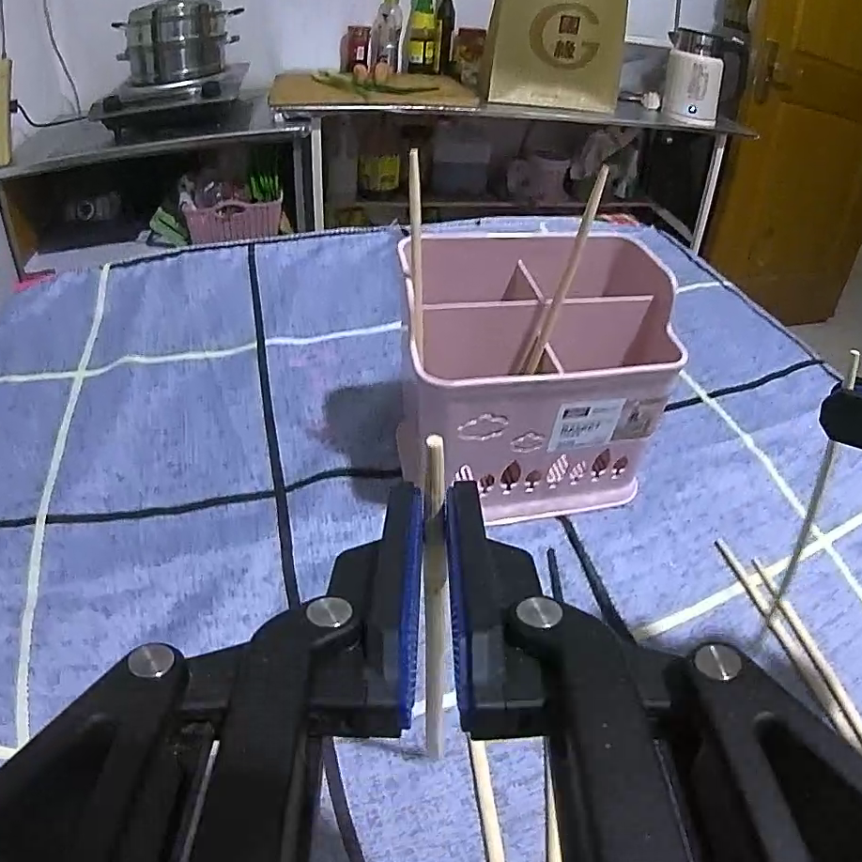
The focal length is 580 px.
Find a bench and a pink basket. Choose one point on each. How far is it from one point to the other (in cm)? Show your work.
Bench: pixel (116, 472), depth ≈ 33.3 cm
Pink basket: pixel (544, 416), depth ≈ 28.8 cm
Difference across the image ≈ 26.9 cm
Depth difference = 33.3 - 28.8 = 4.5 cm
Straight-line distance = √(difference across the image² + depth difference²) = √(26.9² + 4.5²) = 27.3 cm
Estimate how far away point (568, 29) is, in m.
1.065
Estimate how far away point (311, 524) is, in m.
0.315
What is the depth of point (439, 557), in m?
0.121
